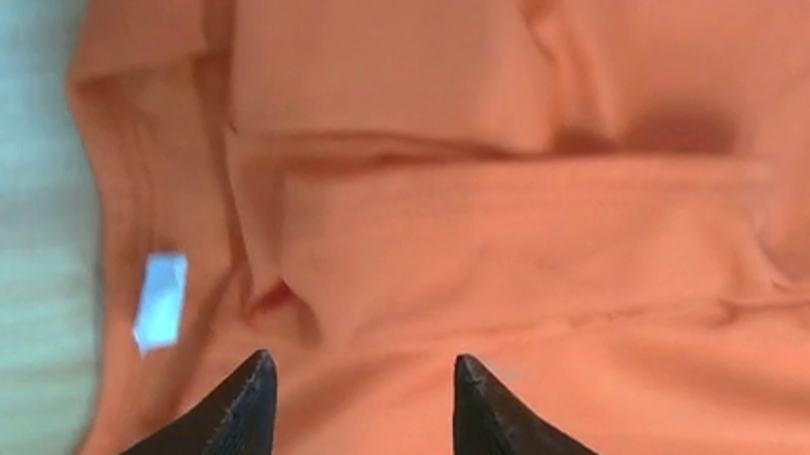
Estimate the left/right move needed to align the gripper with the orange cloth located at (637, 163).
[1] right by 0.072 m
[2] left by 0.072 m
1
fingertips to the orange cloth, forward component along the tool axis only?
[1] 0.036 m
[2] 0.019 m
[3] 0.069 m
3
